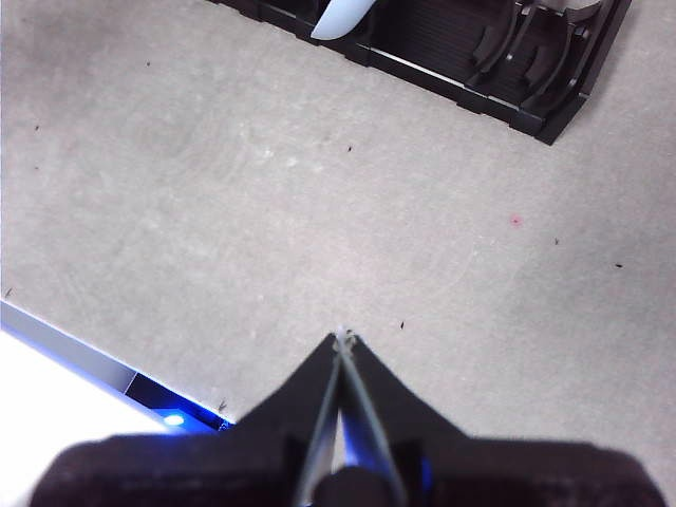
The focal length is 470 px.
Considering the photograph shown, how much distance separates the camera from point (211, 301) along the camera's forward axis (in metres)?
0.414

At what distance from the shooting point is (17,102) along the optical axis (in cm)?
46.4

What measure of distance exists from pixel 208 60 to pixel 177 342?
269 millimetres

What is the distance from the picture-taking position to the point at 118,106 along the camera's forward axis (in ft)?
1.501

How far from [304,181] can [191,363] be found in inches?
7.34

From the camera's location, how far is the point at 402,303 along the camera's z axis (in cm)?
40.4

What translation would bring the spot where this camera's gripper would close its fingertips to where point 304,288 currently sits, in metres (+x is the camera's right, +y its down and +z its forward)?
(-0.036, 0.006, 0.278)

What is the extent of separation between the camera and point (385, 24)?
1.480 ft

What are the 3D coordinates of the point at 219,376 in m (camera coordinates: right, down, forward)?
(-0.107, 0.104, 0.400)

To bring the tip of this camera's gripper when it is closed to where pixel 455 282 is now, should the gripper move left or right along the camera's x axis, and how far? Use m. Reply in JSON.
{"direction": "right", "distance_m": 0.093}

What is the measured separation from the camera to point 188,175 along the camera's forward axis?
0.439 metres

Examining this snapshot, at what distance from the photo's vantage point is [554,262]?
1.324ft

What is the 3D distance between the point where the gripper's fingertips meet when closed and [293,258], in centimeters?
28.9

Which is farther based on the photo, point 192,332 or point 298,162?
point 298,162

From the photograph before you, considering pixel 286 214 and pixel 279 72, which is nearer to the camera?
pixel 286 214

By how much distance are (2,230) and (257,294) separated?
0.806 feet

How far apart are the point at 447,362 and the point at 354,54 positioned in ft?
0.953

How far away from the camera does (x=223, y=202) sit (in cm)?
43.2

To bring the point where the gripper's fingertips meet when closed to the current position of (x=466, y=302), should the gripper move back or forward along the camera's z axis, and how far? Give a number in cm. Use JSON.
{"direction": "forward", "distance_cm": 26.7}

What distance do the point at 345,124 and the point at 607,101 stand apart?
0.236m

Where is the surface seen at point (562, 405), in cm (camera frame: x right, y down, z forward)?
(17.1, 12.1, 37.9)

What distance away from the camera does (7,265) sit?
16.94 inches

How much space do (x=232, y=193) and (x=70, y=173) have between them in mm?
156

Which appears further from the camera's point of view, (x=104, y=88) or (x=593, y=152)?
(x=104, y=88)

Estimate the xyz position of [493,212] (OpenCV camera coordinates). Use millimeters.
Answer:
(128, -34, 416)
